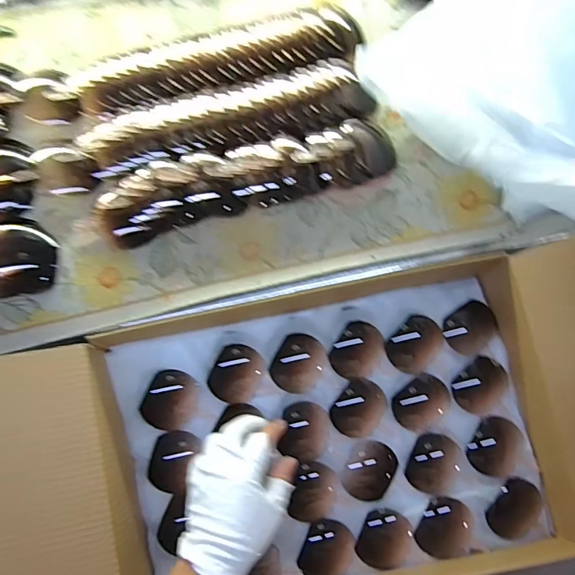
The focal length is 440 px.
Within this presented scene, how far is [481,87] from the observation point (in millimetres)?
477

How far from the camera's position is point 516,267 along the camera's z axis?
45.5cm

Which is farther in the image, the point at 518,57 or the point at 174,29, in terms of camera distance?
the point at 174,29

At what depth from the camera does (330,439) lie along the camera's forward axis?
1.561ft

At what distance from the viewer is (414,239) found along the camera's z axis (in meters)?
0.473

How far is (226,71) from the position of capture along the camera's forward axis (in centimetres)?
51.9

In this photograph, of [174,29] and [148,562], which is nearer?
[148,562]

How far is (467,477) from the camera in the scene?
453 mm

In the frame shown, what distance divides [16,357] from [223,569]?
270 millimetres

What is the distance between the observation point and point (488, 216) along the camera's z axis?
19.25 inches

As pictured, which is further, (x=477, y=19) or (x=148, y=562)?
(x=477, y=19)

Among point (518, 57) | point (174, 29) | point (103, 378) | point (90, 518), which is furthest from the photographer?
point (174, 29)

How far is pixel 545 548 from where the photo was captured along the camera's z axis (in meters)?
0.408

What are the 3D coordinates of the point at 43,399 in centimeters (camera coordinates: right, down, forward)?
(-22.7, 10.8, 42.0)

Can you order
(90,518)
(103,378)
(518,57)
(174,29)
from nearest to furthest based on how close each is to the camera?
(90,518)
(103,378)
(518,57)
(174,29)

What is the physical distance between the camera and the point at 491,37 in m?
0.514

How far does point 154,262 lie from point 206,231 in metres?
0.062

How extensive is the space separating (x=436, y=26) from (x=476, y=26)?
4.9cm

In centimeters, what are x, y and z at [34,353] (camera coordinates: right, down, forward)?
(-23.5, 6.6, 42.7)

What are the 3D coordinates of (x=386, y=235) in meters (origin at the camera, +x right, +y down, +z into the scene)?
(0.108, -0.052, 0.478)

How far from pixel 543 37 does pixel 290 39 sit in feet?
0.939

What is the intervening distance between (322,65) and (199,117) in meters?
0.143

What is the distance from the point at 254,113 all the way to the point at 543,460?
48.9 cm
